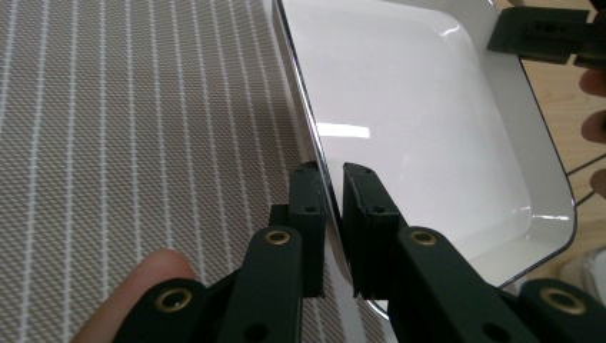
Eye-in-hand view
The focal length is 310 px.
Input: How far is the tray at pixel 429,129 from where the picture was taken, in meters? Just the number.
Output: 0.17
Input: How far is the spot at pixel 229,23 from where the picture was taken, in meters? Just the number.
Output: 0.21
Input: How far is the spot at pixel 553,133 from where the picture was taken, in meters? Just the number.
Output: 0.32
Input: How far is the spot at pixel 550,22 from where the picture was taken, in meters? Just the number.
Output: 0.16
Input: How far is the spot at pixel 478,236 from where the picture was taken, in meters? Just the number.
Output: 0.15
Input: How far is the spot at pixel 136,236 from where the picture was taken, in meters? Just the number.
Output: 0.14
